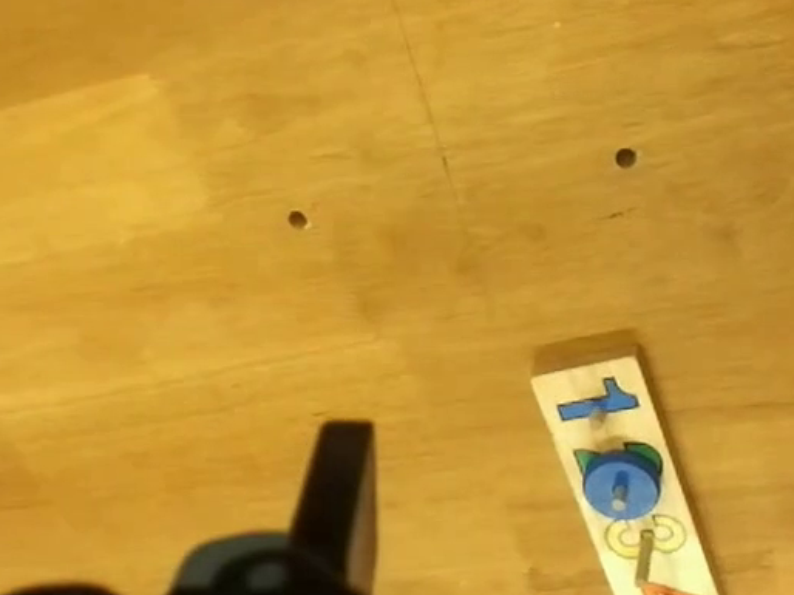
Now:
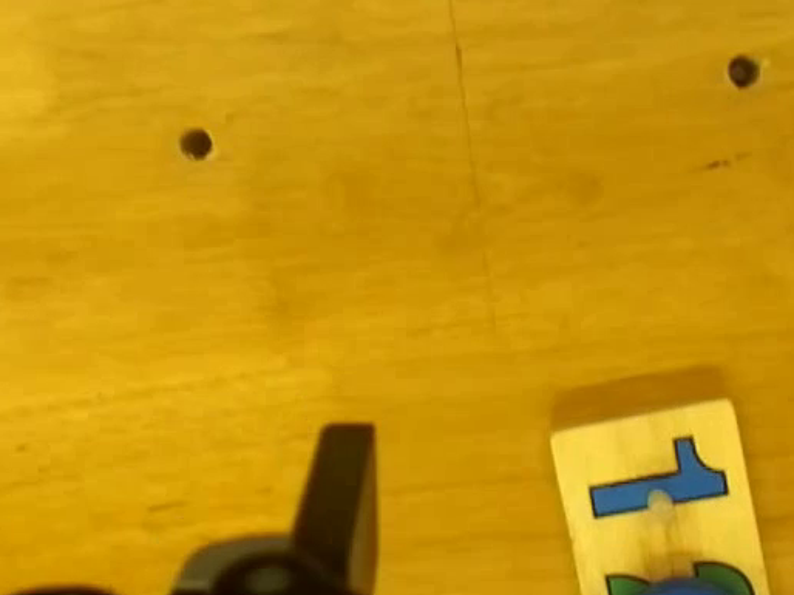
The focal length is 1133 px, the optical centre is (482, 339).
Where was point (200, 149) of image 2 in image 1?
[300, 222]
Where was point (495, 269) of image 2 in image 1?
[488, 281]
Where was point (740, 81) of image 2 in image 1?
[624, 165]
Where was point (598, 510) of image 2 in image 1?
[563, 417]
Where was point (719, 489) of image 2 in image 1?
[633, 404]
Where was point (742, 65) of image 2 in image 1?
[624, 155]
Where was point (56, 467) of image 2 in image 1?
[258, 395]
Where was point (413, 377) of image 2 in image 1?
[450, 342]
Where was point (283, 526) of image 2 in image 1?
[390, 422]
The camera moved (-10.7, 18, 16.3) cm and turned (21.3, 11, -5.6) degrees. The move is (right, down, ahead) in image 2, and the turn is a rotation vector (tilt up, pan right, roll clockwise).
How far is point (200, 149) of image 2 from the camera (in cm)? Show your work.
Match in image 1: (300, 222)
Lens distortion: small
Without the rotation = (300, 222) rotated by (-21.3, -11, 5.6) degrees = (47, 626)
Parallax in y = 626 - 149 = 477 px
Pixels from centre = 626 - 339 = 287 px
Depth = (focal length * move down - pixels from centre * move ahead) / parallax = (1133 * 18 - 287 * 16.3) / 477 = (20394 - 4678.1) / 477 = 15715.9 / 477 = 32.9 cm
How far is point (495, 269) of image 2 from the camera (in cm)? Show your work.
Match in image 1: (488, 281)
Lens distortion: small
Without the rotation = (488, 281) rotated by (-21.3, -11, 5.6) degrees = (244, 708)
Parallax in y = 708 - 269 = 439 px
Pixels from centre = 708 - 339 = 369 px
Depth = (focal length * move down - pixels from centre * move ahead) / parallax = (1133 * 18 - 369 * 16.3) / 439 = (20394 - 6014.7) / 439 = 14379.3 / 439 = 32.8 cm
